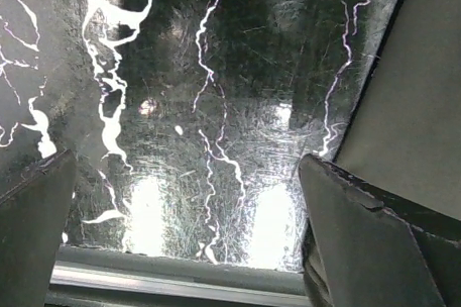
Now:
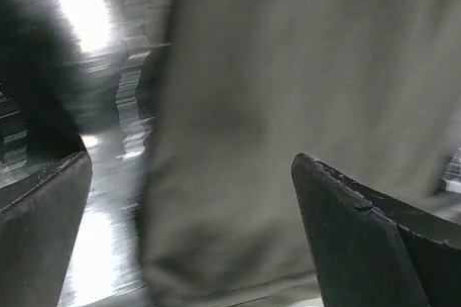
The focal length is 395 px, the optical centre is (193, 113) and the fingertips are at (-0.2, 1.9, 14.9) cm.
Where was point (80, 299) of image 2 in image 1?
[256, 262]
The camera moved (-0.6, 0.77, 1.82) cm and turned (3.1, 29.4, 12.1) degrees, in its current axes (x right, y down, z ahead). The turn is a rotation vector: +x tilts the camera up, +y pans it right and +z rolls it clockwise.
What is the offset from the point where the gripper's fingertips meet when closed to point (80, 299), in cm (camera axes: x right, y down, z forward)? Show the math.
Match in image 1: (256, 262)
Lens distortion: small
With the camera's turn undone = (256, 262) rotated by (-3.1, -29.4, -12.1) degrees = (83, 297)
Parallax in x = 83 - 80 = 3 px, too small to triangulate
Depth ≈ 17.8 cm
Right of the camera ≈ -5.2 cm
Down from the camera ≈ 8.5 cm
From the fingertips = (right, down, depth) - fingertips = (-5.2, 8.5, 17.8) - (-0.2, 1.9, 14.9) = (-5.0, 6.6, 2.9) cm
Would closing now pinch that exact spot? no
